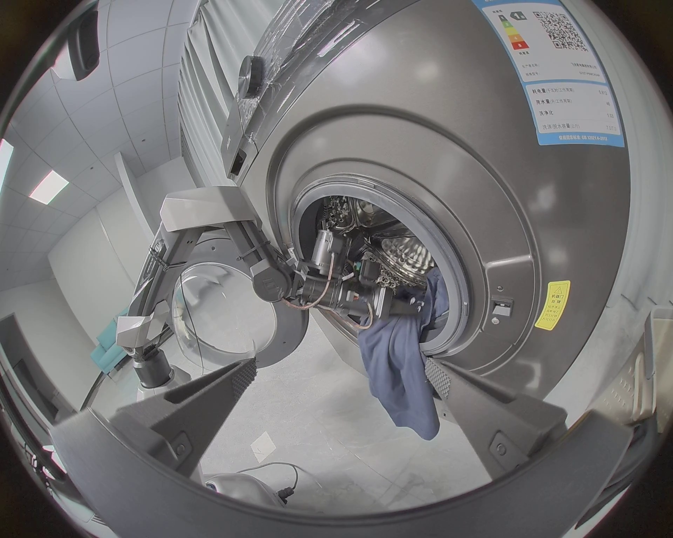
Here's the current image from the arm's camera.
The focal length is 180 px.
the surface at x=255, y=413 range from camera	60.0cm.
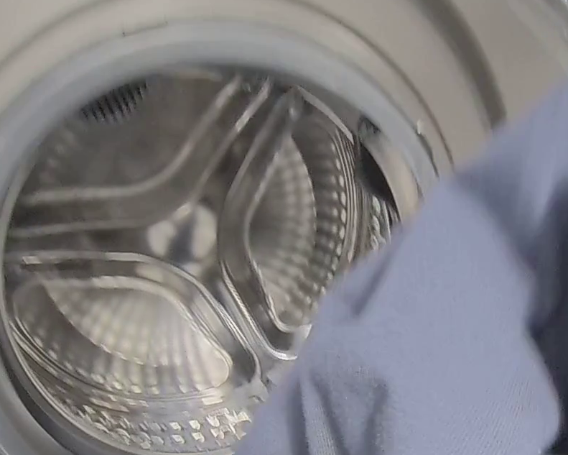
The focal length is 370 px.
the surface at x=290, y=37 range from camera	19.1cm.
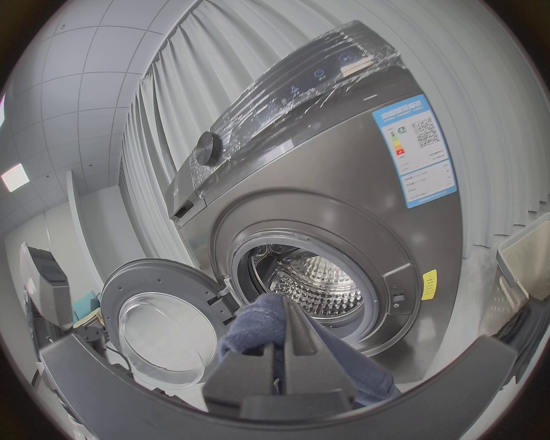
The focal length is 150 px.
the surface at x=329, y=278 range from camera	54.0cm.
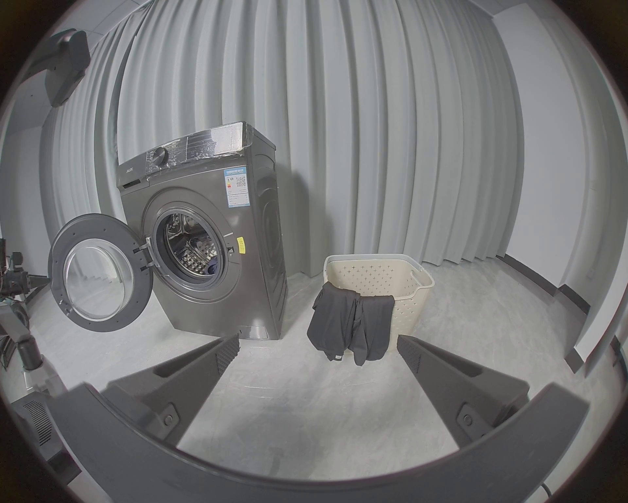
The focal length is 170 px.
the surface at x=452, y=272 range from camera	119.1cm.
